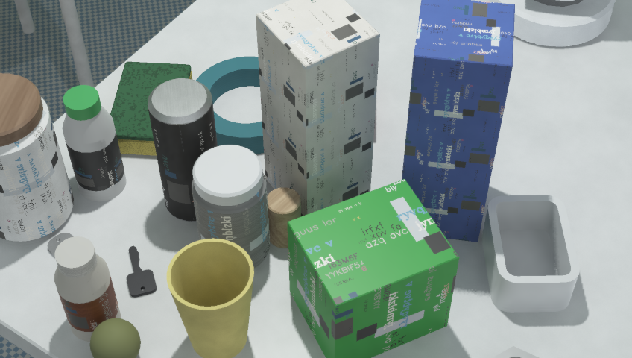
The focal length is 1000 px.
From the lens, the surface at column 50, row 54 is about 2.346 metres away.
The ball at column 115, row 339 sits 0.782 metres from the camera.
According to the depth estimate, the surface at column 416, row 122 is 0.789 metres from the camera.
